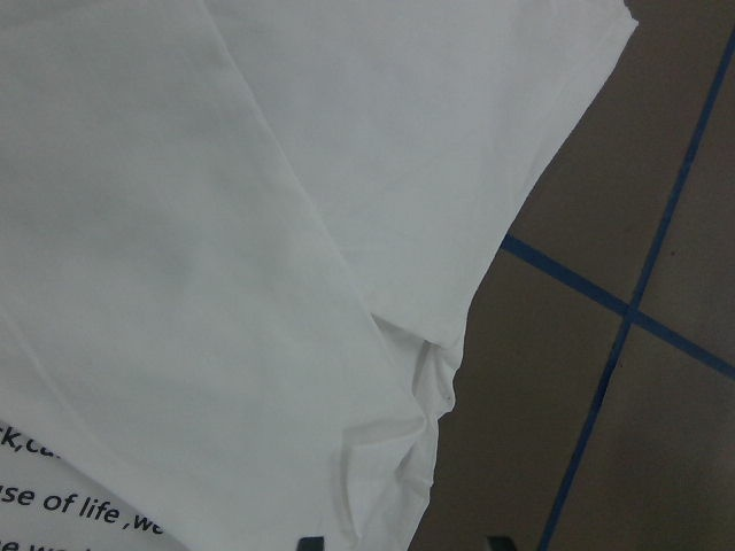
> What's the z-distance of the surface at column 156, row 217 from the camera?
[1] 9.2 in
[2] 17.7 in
[1] 9.2 in
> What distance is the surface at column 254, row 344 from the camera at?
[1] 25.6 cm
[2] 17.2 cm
[1] 25.6 cm
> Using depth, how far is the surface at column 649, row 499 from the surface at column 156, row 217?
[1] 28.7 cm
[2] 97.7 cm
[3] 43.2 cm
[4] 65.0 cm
[3] 43.2 cm
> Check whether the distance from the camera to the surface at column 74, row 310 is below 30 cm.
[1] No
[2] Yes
[2] Yes
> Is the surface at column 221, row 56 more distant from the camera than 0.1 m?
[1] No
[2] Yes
[2] Yes
